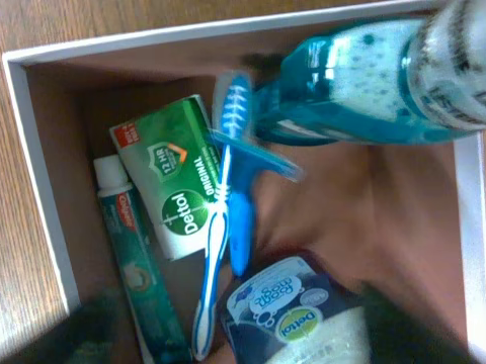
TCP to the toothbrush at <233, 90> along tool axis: 0.10 m
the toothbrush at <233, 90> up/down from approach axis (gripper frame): 0.04 m up
